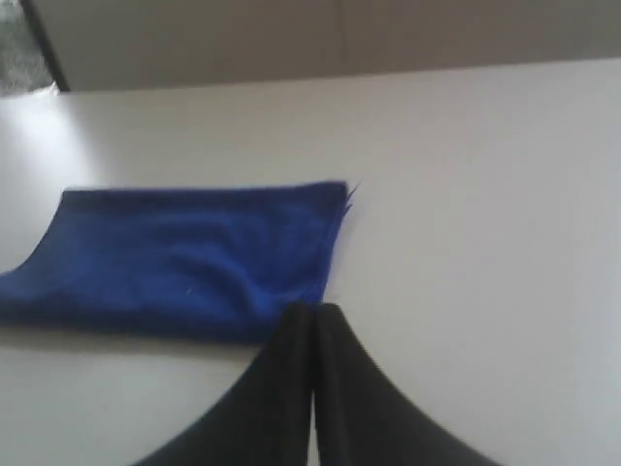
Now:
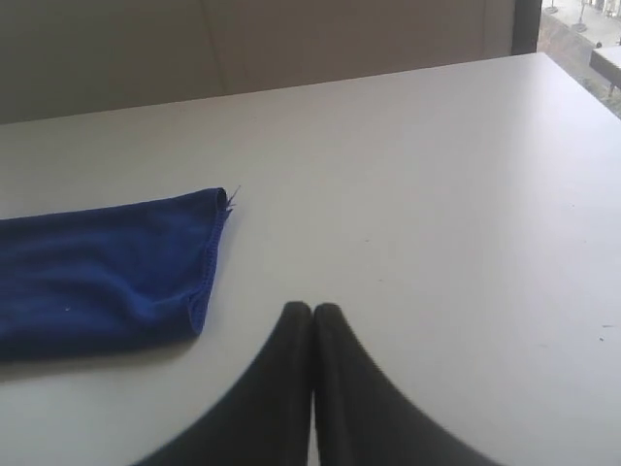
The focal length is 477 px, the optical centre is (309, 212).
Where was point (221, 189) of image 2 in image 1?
[344, 183]
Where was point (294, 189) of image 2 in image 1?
[419, 190]
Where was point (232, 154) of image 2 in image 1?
[353, 145]
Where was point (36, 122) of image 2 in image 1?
[169, 96]
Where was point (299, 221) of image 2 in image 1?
[423, 227]
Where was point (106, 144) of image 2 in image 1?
[231, 123]
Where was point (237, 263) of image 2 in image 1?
[354, 265]
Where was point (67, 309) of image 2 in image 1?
[189, 290]
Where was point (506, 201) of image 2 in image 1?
out of view
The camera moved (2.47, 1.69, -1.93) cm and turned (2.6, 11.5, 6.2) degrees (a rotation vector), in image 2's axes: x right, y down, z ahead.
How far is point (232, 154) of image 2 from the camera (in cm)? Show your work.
In image 1: (353, 145)
Lens distortion: small
With the camera's turn undone = (353, 145) rotated by (-2.6, -11.5, -6.2) degrees = (251, 168)
Shift in x = 251 - 232 = 19 px
Pixels from centre = 251 - 309 = -58 px
Depth = (focal length * move right - pixels from centre * move ahead) / shift = (477 * 2.47 - (-58) * (-1.93)) / 19 = (1178.19 - 111.94) / 19 = 1066.25 / 19 = 56.1 cm
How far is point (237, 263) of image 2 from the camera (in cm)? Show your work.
In image 1: (354, 265)
Lens distortion: small
With the camera's turn undone = (354, 265) rotated by (-2.6, -11.5, -6.2) degrees = (265, 287)
Shift in x = 265 - 237 = 28 px
Pixels from centre = 265 - 309 = -44 px
Depth = (focal length * move right - pixels from centre * move ahead) / shift = (477 * 2.47 - (-44) * (-1.93)) / 28 = (1178.19 - 84.92) / 28 = 1093.27 / 28 = 39.0 cm
